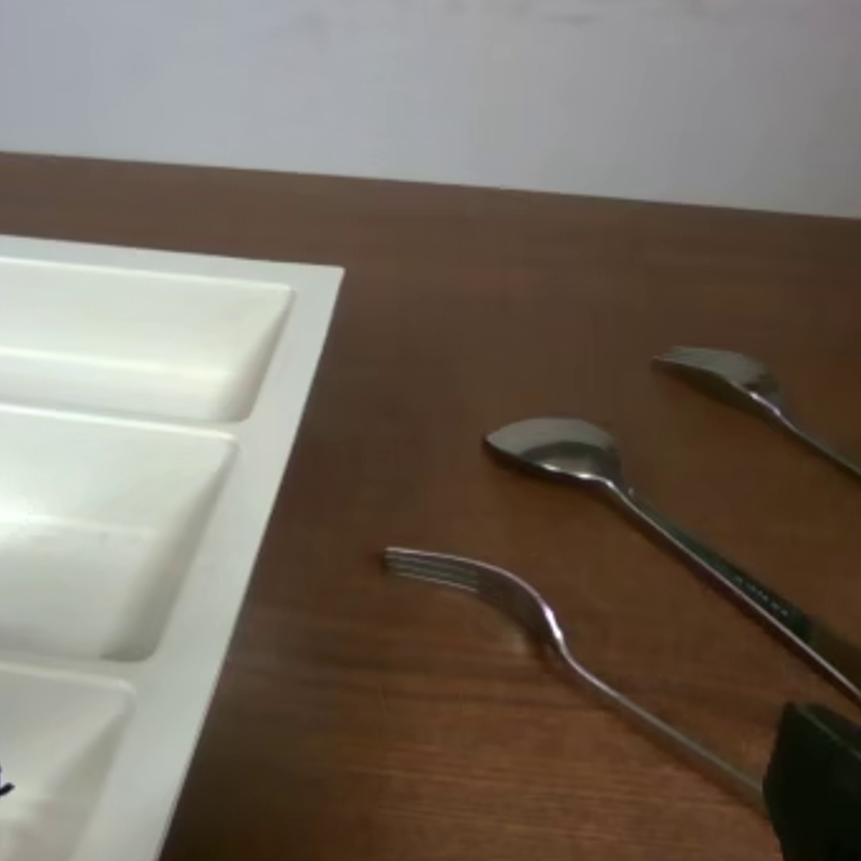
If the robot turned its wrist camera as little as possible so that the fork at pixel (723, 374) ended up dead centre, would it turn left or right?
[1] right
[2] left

[1]

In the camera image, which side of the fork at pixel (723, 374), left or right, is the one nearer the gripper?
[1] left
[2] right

[1]

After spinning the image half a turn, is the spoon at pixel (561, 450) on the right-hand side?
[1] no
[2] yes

[1]

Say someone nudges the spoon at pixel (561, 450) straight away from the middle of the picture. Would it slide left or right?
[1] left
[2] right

[2]

